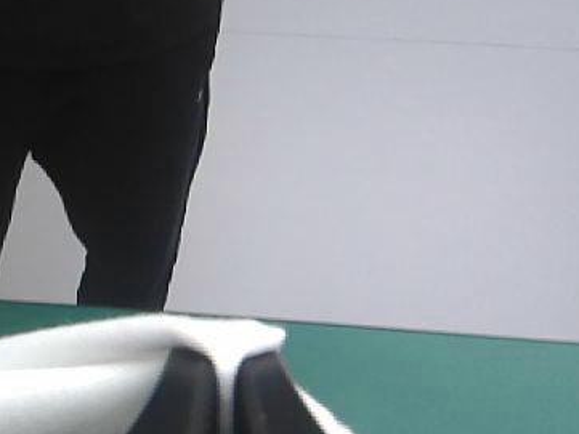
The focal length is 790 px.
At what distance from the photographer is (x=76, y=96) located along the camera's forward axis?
0.73 m

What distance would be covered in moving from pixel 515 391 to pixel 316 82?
1.53 metres

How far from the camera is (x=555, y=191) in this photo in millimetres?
1842

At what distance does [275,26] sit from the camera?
2.19 m

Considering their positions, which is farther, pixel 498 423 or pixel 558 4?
pixel 558 4

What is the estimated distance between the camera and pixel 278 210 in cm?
171.0

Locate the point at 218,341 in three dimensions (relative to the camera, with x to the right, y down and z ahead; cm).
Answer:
(-1.1, 1.9, 11.8)

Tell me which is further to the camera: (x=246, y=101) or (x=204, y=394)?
(x=246, y=101)

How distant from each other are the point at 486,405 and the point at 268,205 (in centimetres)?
116.6

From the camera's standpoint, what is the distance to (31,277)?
1.57 m

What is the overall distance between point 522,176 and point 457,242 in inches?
10.83

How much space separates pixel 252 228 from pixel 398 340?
1072 millimetres

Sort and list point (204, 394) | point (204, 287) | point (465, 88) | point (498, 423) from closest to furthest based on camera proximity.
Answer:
point (204, 394)
point (498, 423)
point (204, 287)
point (465, 88)

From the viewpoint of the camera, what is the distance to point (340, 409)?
22.29 inches

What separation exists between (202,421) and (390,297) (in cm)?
151.3

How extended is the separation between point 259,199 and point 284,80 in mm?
442

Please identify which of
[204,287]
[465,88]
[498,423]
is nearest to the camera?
[498,423]

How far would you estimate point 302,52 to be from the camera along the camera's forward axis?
2.12 m

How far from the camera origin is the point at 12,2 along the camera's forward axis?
23.79 inches

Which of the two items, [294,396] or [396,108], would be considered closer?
[294,396]

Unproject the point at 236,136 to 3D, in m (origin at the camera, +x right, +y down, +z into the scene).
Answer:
(-0.125, -0.190, 1.861)

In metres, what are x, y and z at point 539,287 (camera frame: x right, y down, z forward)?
(0.495, 0.140, 1.648)

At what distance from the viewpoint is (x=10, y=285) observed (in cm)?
155.9
